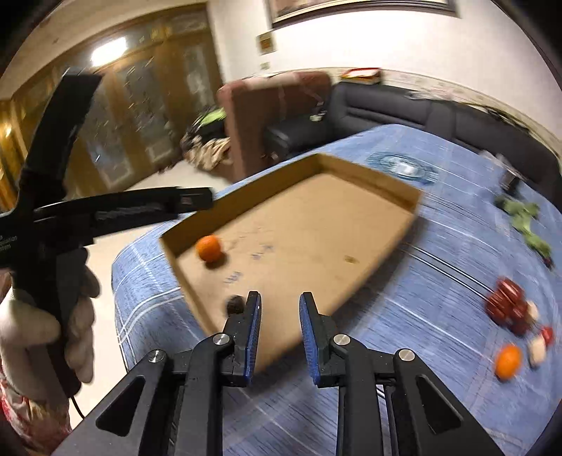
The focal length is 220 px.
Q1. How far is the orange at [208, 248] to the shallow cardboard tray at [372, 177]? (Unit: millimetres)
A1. 255 millimetres

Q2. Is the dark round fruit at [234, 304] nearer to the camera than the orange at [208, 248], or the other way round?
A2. the dark round fruit

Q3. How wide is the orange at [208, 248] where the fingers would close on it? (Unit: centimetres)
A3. 3.1 centimetres

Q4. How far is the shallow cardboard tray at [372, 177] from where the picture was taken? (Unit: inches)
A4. 11.8 inches

